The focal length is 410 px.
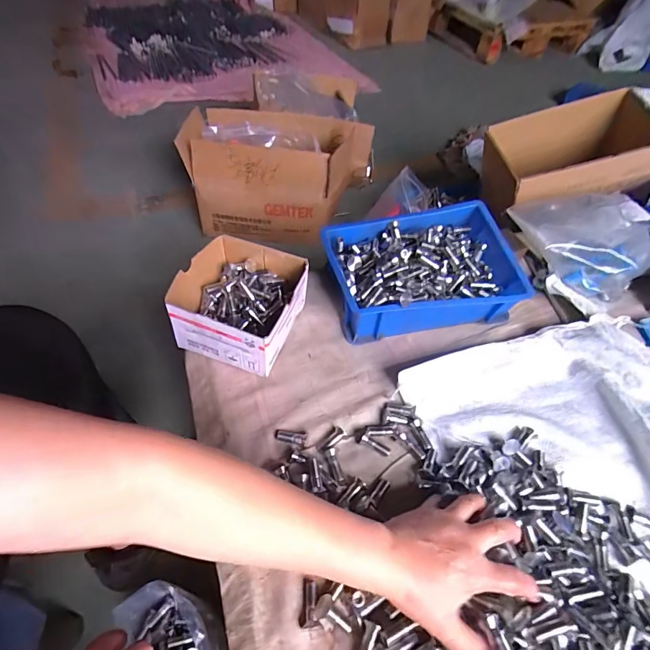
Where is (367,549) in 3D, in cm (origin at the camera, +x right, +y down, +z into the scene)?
(3.3, 17.3, 31.2)

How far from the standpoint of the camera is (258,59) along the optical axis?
7.308 ft

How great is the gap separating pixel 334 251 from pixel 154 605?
0.532 meters

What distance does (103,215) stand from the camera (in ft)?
4.458

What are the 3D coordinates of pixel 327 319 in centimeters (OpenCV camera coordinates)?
(0.3, -0.7, 58.0)

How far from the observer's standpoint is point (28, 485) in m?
0.196

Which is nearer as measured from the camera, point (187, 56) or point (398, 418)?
point (398, 418)

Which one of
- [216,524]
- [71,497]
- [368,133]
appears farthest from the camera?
[368,133]

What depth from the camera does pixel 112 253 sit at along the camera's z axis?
1.518m

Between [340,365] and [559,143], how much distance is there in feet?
2.906

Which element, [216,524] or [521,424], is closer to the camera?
[216,524]

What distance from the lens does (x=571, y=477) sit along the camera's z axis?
0.447 m

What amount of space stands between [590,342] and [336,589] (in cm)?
45.4

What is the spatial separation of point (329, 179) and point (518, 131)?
1.525 ft

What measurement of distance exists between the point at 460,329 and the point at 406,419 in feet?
0.597

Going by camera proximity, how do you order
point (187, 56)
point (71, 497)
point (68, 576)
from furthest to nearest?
point (187, 56) → point (68, 576) → point (71, 497)

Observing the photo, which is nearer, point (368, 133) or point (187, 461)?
point (187, 461)

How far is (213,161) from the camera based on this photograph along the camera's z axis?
1017mm

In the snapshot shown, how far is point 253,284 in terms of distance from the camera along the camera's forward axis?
55.3 cm

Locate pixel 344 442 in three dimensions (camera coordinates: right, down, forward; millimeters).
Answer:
(23, 137, 472)

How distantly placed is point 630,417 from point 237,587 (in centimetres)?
47.5

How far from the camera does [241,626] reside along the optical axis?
0.353m

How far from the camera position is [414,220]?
609 mm
